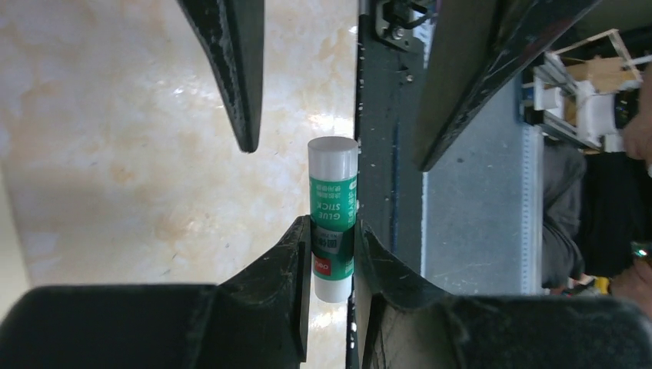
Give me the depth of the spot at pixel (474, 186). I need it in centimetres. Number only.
52.1
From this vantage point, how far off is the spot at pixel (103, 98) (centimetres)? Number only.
20.4
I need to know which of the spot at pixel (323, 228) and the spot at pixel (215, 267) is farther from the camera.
spot at pixel (215, 267)
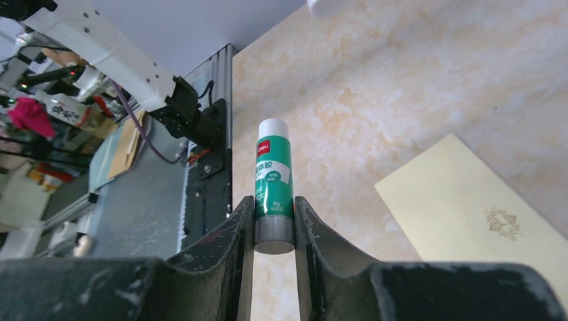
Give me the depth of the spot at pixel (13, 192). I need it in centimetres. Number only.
394.7
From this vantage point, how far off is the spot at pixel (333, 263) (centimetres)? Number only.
6.9
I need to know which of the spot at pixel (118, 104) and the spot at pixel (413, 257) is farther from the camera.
spot at pixel (118, 104)
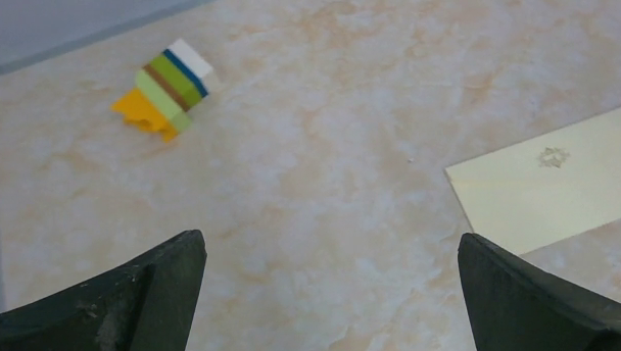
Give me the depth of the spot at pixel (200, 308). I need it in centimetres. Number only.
44.1
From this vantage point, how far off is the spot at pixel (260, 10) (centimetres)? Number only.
57.6
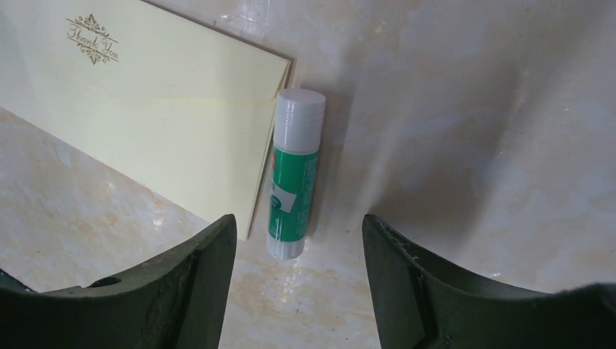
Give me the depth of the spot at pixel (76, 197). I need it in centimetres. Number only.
24.8
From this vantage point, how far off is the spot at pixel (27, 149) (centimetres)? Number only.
24.5
